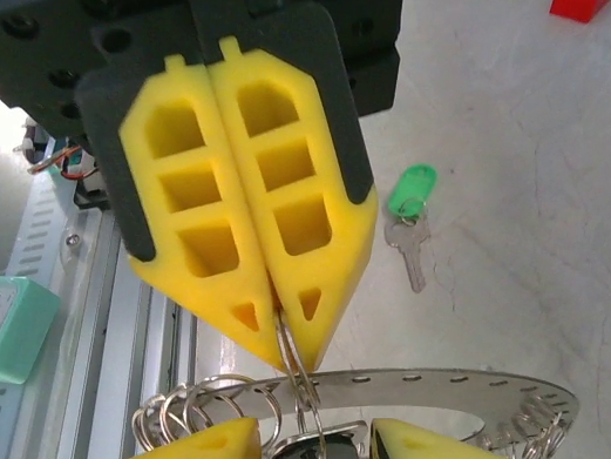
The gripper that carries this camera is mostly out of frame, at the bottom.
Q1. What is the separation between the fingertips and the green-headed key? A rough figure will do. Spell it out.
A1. Twenty-three centimetres

